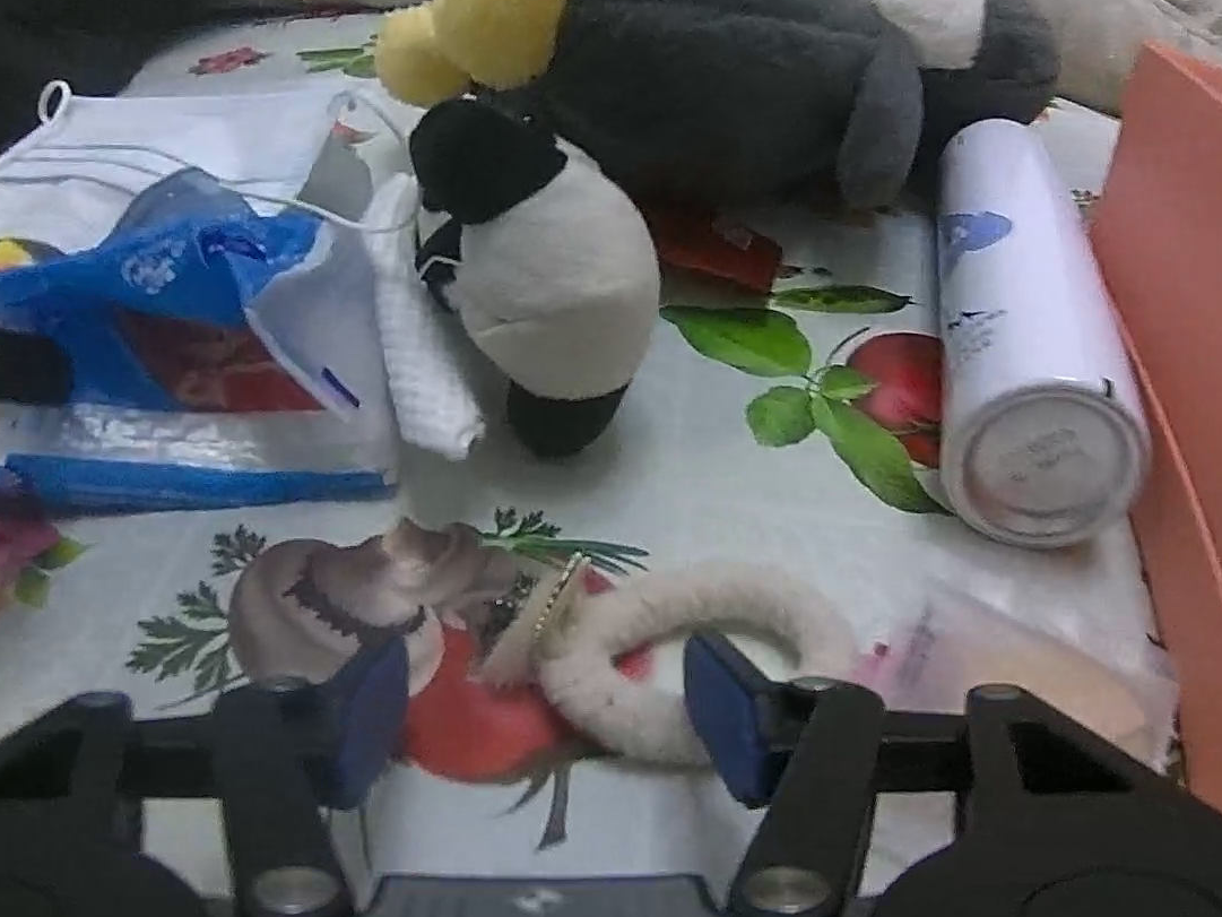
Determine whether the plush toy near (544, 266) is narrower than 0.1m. yes
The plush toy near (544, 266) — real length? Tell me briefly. It's 0.086m long.
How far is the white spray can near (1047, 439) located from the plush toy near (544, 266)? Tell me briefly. They're about 0.135m apart.
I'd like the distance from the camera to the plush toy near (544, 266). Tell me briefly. Maybe 0.190m.
